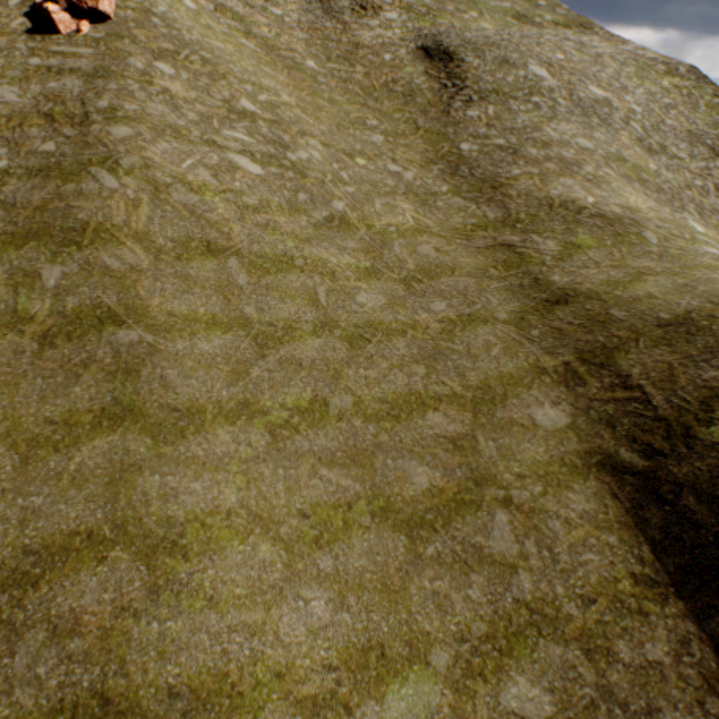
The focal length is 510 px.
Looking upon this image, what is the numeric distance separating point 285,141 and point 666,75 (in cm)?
3688

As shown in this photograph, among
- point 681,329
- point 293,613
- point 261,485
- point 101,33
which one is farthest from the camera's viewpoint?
point 101,33

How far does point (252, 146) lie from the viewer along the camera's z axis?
21189 mm

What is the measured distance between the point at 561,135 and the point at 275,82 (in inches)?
659

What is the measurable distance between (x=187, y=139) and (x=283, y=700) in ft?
61.6

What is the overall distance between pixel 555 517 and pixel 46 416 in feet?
43.1

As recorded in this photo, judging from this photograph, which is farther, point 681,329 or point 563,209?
point 563,209

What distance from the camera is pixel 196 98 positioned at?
21123 millimetres

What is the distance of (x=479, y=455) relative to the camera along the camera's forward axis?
14680 mm

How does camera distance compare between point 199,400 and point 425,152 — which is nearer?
point 199,400

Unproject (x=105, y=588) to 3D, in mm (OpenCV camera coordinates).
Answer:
(-5304, 4699, 10597)

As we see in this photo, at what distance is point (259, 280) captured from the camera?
17041 mm

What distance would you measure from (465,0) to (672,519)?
53.4 metres

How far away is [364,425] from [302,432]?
181 cm

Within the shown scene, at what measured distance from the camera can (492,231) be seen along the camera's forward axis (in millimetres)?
22778

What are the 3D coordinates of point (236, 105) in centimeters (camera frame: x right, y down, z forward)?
(-580, -1196, 2227)

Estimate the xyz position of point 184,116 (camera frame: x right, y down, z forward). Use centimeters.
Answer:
(-749, -1038, 2011)

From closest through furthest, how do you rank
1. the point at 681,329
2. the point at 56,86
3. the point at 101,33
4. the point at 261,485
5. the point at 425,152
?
the point at 261,485 < the point at 681,329 < the point at 56,86 < the point at 101,33 < the point at 425,152

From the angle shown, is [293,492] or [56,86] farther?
[56,86]

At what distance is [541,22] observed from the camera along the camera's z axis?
49.5 meters

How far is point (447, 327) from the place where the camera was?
17.8 metres

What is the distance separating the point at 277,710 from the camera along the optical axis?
33.9 ft

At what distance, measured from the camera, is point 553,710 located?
11444mm
